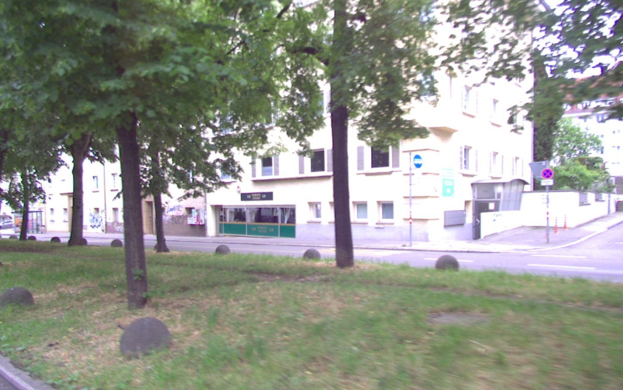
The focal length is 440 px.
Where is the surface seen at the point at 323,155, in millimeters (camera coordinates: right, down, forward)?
(748, -2342, 27312)

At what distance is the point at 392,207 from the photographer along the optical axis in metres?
20.9

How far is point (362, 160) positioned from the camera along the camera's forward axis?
21621 mm

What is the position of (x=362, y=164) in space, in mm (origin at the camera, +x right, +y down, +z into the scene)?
(2517, -1430, 21657)

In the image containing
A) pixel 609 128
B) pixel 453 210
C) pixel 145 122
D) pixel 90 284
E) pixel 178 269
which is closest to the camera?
pixel 145 122

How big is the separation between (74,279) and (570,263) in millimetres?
11992

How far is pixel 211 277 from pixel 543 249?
1260 centimetres

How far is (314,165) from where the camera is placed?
26.7 metres

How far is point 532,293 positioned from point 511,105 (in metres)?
2.92

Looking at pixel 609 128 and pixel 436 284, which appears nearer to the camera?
pixel 436 284

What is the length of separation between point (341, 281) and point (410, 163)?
1065 centimetres

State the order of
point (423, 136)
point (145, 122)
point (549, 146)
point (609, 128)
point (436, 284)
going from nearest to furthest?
point (145, 122)
point (436, 284)
point (423, 136)
point (549, 146)
point (609, 128)

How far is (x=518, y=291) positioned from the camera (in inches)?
238

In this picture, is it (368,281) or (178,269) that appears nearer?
(368,281)

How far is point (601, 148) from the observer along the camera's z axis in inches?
3085

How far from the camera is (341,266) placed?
31.6 ft

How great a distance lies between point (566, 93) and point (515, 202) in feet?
66.1

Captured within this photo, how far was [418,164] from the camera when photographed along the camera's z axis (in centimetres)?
1805

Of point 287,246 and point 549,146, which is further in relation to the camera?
point 549,146

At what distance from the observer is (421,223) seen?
1954 centimetres

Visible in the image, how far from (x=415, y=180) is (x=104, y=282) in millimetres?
12775

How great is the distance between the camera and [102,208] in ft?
136

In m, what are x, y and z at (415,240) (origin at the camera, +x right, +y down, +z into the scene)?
(4.65, 1.97, 19.58)
